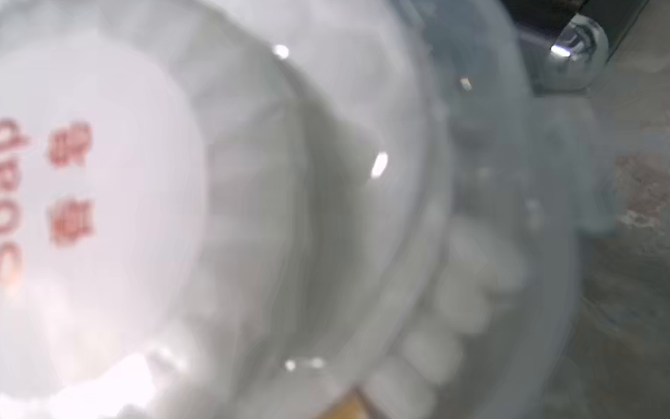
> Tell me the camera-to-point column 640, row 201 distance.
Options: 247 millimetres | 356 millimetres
247 millimetres
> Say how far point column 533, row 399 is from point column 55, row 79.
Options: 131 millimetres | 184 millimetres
184 millimetres
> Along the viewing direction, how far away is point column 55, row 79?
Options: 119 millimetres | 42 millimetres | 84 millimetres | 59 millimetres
59 millimetres
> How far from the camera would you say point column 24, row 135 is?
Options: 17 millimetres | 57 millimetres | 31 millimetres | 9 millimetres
57 millimetres
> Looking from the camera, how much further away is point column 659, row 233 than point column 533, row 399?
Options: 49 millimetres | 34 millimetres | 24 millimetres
49 millimetres
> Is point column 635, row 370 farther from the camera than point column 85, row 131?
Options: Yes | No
Yes
